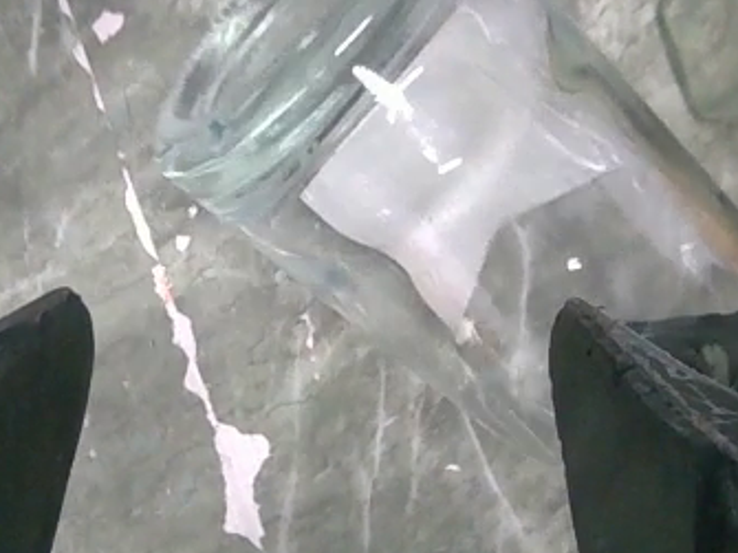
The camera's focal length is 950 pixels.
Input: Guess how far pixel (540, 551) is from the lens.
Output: 34.4 cm
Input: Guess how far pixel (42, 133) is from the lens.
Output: 23.4 cm
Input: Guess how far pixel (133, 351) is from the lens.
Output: 25.3 cm
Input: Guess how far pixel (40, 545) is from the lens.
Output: 12.9 cm
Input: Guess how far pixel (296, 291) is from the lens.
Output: 27.9 cm
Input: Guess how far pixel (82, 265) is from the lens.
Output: 24.3 cm
